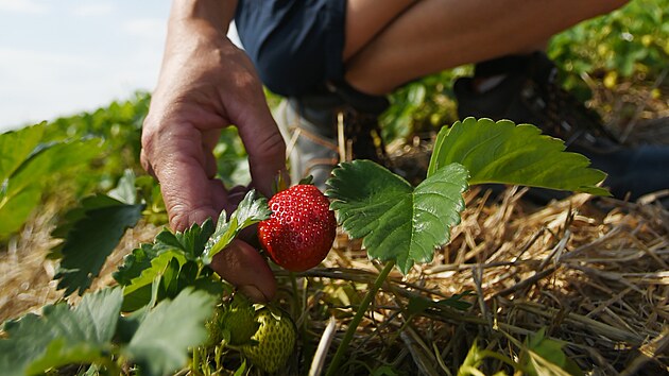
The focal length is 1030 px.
Judging by eye, the green unripe strawberry seen at (233, 322) is 432 millimeters from the camera.
A string stretched from the green strawberry leaf seen at (513, 156) to the green unripe strawberry seen at (233, 322) would measure 137 millimeters.
From the viewpoint of this photo, the ripe red strawberry seen at (298, 227) is 435 millimeters away.
Relative to the camera, the green strawberry leaf seen at (513, 156) sits at a depth of 435 millimeters.
In this image, the depth of the surface at (170, 256) is roughly 413 millimeters.
The image puts the surface at (291, 232) at a depth of 435 millimeters.
The distance of the surface at (291, 232) from the ripe red strawberry seen at (298, 227) is about 4 millimeters.
